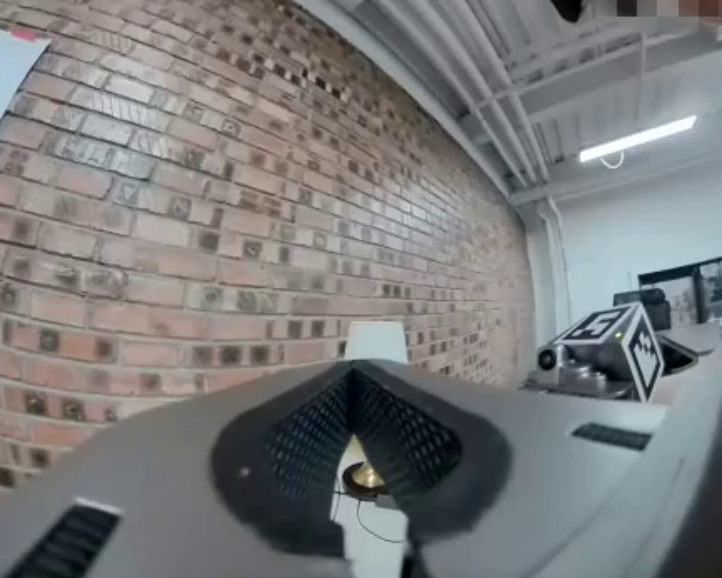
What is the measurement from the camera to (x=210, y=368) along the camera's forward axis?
485 millimetres

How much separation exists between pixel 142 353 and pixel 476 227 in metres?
1.823

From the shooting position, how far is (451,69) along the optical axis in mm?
1095

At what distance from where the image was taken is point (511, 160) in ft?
6.607

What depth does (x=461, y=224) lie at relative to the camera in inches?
56.66

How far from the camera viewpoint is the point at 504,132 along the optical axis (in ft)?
5.470

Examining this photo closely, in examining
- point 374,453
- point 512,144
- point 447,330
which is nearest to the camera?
point 374,453

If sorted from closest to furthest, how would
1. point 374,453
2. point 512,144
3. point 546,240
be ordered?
1. point 374,453
2. point 512,144
3. point 546,240

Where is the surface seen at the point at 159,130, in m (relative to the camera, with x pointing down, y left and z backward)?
(-0.326, 0.442, -0.376)

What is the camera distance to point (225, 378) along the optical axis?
50.6 cm

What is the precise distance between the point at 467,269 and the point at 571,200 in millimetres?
2566

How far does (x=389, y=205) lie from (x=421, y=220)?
0.758 ft

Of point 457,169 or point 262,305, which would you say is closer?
point 262,305

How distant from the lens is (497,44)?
3.756 ft

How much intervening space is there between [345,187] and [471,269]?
103.4cm

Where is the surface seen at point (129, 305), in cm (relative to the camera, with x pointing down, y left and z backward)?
(5.2, 42.9, -37.1)

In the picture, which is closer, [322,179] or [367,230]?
[322,179]

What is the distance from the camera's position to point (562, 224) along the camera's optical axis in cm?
269.3

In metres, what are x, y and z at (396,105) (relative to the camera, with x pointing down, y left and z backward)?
(-0.912, -0.193, -1.050)

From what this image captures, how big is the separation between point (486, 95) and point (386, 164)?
1.078 meters

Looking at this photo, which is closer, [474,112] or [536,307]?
[474,112]

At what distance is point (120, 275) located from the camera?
358mm

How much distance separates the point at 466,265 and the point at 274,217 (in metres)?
1.181
